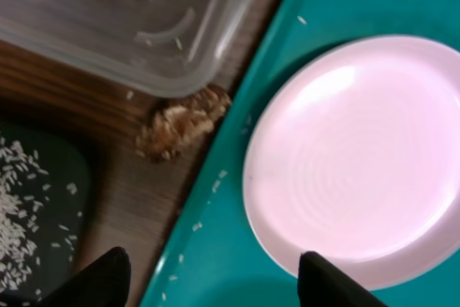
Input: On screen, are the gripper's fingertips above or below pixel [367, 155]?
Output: Below.
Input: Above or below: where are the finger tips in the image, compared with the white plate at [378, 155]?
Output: Below.
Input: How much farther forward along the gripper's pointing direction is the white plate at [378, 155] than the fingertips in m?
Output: 0.136 metres.
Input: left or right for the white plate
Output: Right.
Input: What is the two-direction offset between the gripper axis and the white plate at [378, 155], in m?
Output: Right by 0.124 metres, down by 0.029 metres.
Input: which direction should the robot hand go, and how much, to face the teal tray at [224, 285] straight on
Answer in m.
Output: Right by 0.008 metres, down by 0.139 metres.
